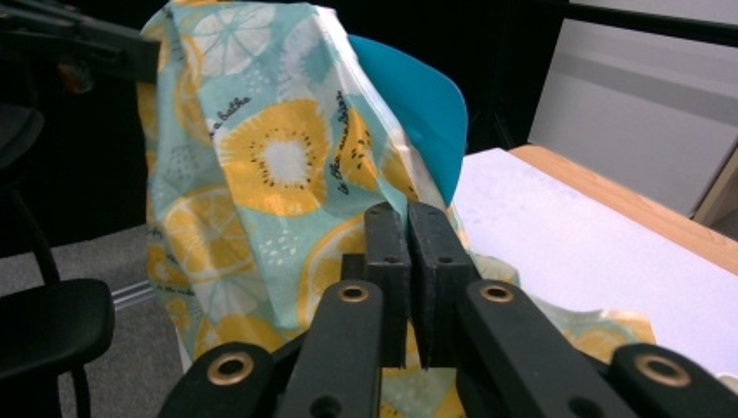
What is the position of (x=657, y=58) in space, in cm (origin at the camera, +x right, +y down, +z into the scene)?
(94.3, -49.1, 122.5)

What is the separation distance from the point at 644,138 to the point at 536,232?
1226 millimetres

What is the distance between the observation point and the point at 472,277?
0.080 m

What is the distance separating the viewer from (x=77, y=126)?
107.0cm

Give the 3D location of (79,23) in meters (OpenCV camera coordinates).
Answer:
(-0.153, -0.098, 0.198)

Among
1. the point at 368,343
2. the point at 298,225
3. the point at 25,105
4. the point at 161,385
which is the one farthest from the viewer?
the point at 161,385

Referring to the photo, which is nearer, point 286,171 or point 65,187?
point 286,171

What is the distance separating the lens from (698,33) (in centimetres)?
88.8

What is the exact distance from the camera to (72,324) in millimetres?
293

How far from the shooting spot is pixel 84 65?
8.21 inches

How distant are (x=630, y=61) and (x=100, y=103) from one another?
1.693m

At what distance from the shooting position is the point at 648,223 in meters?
0.462

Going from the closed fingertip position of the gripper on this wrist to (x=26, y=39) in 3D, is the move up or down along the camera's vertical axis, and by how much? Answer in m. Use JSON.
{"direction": "up", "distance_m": 0.091}

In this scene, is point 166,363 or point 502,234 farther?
point 166,363

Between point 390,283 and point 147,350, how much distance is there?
1239mm

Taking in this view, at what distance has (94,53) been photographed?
0.202 m

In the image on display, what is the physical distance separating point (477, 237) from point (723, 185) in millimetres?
1258

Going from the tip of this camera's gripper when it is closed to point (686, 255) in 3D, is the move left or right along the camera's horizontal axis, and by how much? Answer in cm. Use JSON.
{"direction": "right", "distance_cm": 32.9}

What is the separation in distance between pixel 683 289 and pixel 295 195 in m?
0.403

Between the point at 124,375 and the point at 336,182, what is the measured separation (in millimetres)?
1180

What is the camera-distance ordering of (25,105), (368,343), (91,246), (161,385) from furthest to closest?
(91,246)
(161,385)
(25,105)
(368,343)

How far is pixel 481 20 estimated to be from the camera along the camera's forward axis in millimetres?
1407

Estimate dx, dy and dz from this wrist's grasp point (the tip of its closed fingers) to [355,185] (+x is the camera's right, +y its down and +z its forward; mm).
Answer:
(-13, -15, 18)

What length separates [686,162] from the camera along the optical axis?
48.94 inches

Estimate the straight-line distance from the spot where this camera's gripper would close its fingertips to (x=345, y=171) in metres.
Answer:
0.034

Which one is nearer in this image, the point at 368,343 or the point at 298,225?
the point at 368,343

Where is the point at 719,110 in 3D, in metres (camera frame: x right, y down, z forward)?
(1.054, -0.294, 1.127)
